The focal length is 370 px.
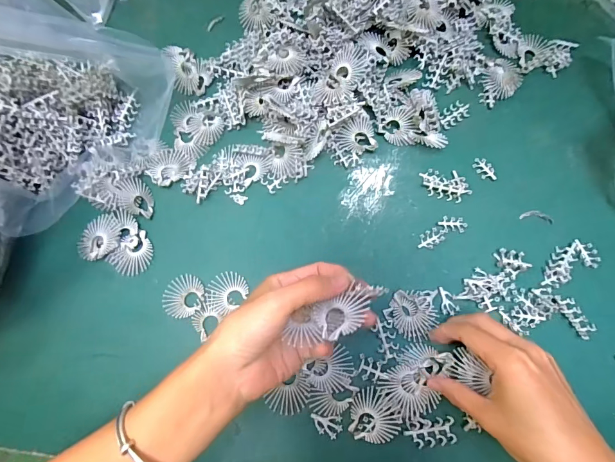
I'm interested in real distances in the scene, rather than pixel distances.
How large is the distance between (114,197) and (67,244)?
6.9 centimetres

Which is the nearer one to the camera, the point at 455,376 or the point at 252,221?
the point at 455,376

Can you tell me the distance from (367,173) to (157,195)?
0.729ft

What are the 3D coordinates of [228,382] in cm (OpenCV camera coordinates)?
(-5.2, 9.9, 24.1)

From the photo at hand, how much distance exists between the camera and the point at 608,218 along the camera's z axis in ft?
1.161

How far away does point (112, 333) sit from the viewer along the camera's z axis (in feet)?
1.135

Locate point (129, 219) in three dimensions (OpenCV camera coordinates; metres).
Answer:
(-0.178, -0.012, 0.366)

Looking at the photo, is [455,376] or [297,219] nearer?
[455,376]

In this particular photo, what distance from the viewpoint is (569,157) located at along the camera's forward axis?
0.383 m

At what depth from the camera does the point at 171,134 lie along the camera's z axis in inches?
15.93

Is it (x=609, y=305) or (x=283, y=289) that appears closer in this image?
(x=283, y=289)

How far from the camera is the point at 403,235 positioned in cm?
36.2

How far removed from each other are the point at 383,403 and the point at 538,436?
0.359 feet

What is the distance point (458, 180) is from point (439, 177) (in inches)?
0.73

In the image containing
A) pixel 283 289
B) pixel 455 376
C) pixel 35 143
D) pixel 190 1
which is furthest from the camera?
pixel 190 1

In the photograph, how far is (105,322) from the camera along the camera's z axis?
348 mm

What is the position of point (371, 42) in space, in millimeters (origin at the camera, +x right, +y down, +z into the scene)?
(73, -216, 421)

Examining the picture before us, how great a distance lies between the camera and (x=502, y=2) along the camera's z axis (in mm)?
447

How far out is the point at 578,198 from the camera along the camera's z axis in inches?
14.34

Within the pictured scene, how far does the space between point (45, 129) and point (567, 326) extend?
20.22 inches

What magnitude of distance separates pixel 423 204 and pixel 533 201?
11.0cm

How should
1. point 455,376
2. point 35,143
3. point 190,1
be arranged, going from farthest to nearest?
point 190,1 → point 35,143 → point 455,376

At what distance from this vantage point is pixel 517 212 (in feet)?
1.206
